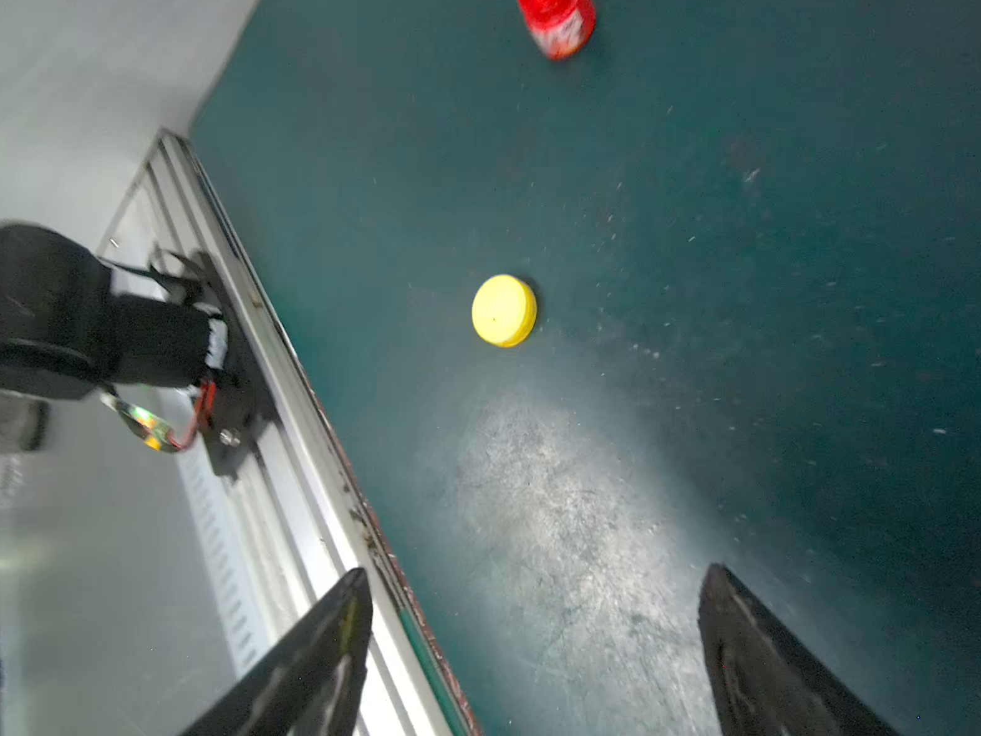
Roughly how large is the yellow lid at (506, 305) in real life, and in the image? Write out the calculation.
Real size ≈ 3.4 cm
Edges: (491, 343), (517, 279)
Size in pixels = √((517 - 491)² + (343 - 279)²) = 69 px
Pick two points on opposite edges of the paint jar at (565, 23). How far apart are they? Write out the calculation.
Real size ≈ 3.6 cm
Edges: (526, 23), (594, 23)
Size in pixels = 594 - 526 = 68 px
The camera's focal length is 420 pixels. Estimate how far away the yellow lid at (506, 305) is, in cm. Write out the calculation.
Distance = focal length × real size / size in pixels = 420 × 3.4 / 69 = 20.7 cm
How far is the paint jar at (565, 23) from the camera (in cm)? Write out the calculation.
Distance = focal length × real size / size in pixels = 420 × 3.6 / 68 = 22.2 cm
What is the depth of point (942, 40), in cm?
15.9
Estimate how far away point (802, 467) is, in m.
0.16
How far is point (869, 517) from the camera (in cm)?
14.5
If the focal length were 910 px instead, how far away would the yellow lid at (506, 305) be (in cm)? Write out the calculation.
Distance = focal length × real size / size in pixels = 910 × 3.4 / 69 = 44.8 cm
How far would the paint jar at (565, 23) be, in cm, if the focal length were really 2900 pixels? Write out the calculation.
Distance = focal length × real size / size in pixels = 2900 × 3.6 / 68 = 153.5 cm
